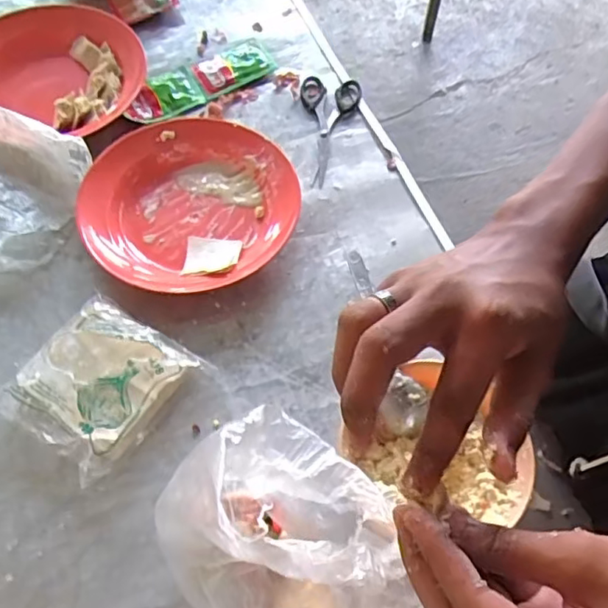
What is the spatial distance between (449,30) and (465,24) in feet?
0.199

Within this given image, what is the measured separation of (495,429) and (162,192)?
457mm

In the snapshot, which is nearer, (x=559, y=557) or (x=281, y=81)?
(x=559, y=557)

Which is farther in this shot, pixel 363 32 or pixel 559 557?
pixel 363 32

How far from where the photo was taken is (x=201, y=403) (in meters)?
0.507

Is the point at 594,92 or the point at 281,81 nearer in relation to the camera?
the point at 281,81

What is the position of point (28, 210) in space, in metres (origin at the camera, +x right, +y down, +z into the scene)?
(-0.266, -0.091, 0.572)

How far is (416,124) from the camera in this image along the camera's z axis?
1662 mm

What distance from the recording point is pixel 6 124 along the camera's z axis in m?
0.581

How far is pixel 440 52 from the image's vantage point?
5.785ft

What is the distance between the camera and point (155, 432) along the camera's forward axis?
0.493 meters

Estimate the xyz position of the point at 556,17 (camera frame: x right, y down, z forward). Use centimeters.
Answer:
(79.2, -90.1, 184.1)

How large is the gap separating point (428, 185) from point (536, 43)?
2.184ft

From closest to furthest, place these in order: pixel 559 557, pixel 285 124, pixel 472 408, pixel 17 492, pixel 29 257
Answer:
pixel 559 557 → pixel 472 408 → pixel 17 492 → pixel 29 257 → pixel 285 124

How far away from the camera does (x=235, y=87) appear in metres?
0.683

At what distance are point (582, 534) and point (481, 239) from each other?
15.6cm

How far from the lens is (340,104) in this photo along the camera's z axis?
0.676m

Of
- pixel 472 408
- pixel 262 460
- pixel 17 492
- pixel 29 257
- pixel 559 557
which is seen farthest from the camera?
pixel 29 257

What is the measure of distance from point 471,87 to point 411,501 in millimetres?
1668

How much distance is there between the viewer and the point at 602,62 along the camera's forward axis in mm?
1725

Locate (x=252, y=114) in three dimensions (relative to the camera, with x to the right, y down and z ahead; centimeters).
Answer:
(-5.8, -21.5, 67.0)

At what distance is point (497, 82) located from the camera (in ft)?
5.629

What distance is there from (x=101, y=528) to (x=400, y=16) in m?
1.772
